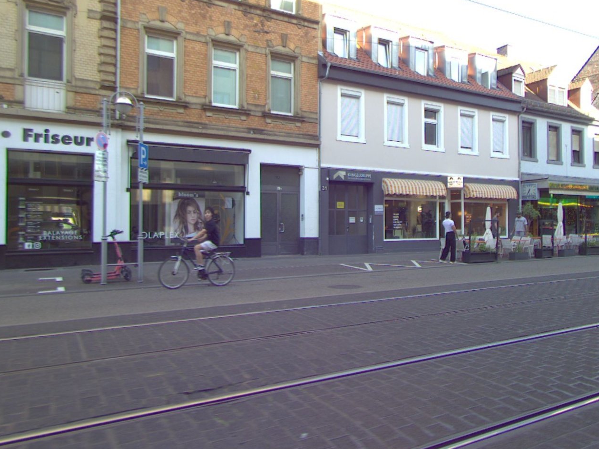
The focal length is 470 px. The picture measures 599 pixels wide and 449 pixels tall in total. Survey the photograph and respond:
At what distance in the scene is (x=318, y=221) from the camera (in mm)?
18682

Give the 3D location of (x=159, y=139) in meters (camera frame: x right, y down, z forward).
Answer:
(-4.61, -2.70, 15.54)

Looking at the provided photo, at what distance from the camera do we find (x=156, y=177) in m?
18.2

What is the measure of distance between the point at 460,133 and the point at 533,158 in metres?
5.57

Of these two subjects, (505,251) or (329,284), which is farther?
(505,251)

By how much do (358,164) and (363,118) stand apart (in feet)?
6.39

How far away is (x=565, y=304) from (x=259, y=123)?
12587mm

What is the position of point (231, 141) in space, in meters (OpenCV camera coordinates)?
(-2.42, -2.87, 16.89)

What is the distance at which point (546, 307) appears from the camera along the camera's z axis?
23.0 feet

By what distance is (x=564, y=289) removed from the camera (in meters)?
8.86

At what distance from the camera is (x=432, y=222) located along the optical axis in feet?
71.9

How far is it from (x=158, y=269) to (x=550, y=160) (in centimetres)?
2273

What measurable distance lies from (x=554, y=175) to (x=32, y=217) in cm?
2303

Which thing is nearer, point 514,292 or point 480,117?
point 514,292

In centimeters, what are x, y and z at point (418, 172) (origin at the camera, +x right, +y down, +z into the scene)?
(546, -228, 2124)

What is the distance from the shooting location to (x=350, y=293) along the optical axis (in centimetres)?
850

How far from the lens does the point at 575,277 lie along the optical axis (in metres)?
10.5

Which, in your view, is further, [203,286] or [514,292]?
[203,286]

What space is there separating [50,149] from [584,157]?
28.2 meters

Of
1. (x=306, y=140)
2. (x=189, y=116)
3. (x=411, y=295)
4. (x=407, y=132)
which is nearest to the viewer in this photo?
(x=411, y=295)

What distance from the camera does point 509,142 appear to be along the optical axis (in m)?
24.3

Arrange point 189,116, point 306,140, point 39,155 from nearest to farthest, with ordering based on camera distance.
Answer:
point 39,155, point 189,116, point 306,140

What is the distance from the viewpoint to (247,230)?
56.5 ft
